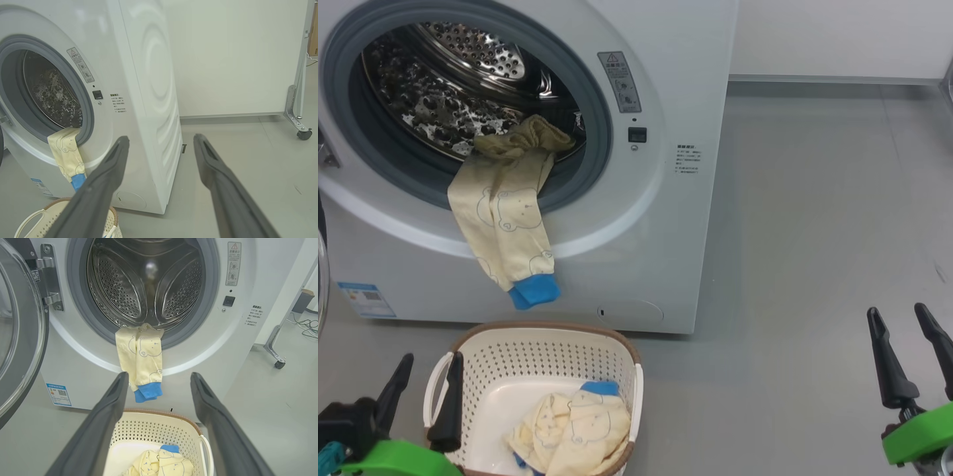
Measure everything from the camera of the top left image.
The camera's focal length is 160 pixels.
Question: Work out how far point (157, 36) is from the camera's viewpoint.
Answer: 51 cm or so.

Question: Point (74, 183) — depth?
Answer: 53 cm.

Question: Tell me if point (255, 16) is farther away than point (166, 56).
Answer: yes

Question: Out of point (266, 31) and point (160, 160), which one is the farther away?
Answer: That's point (266, 31).

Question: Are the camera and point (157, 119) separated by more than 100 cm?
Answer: no

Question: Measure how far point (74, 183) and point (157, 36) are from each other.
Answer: Around 55 cm, point to point.

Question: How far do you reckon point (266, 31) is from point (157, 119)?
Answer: 74 cm or so.

